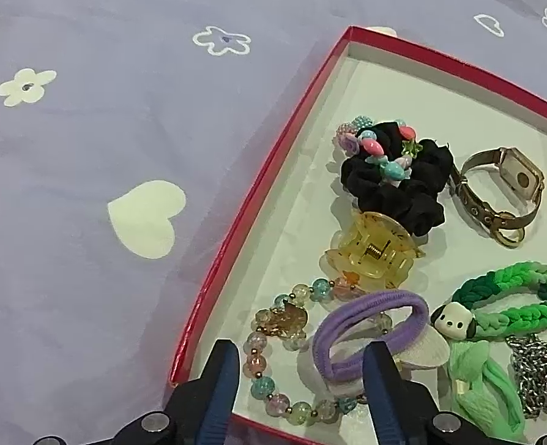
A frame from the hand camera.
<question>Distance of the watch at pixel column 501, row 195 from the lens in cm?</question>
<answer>21.1 centimeters</answer>
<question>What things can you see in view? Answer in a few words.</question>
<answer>Scrunchie, watch, claw clip, beaded loop, purple hair tie, green braided band, chain, box, patterned cloth</answer>
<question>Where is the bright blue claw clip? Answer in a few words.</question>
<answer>The claw clip is yellowish, not blue; it's below the black scrunchie.</answer>
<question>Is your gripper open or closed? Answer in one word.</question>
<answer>Open</answer>
